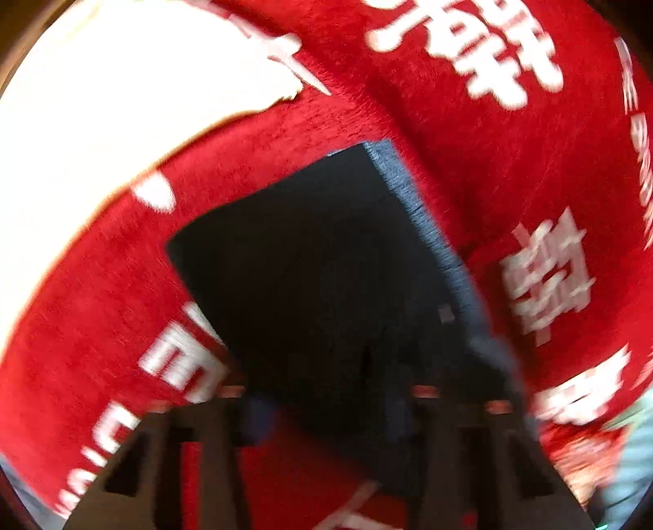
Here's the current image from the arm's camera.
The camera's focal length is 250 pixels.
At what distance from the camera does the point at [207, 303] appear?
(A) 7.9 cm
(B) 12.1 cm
(B) 12.1 cm
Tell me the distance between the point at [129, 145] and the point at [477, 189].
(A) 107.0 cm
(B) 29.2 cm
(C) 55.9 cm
(B) 29.2 cm
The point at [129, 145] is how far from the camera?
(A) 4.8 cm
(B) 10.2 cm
(B) 10.2 cm
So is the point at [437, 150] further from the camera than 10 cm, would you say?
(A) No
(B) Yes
(B) Yes
